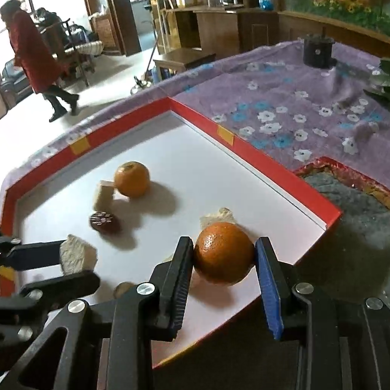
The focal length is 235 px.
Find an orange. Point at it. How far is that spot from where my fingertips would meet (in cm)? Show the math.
Where the fingertips would meet: at (222, 250), depth ≈ 12.9 cm
Orange: at (223, 253), depth ≈ 10.9 cm
Ahead = object depth - fingertip depth = 10.9 - 12.9 = -2.0 cm
Right of the fingertips ≈ 0.1 cm
Down from the fingertips ≈ -0.4 cm
Total distance = √(ahead² + right² + down²) = √((-2.0)² + 0.1² + (-0.4)²) = 2.0 cm
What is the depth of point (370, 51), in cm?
87.4
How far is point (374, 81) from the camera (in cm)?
26.6
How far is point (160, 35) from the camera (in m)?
1.812
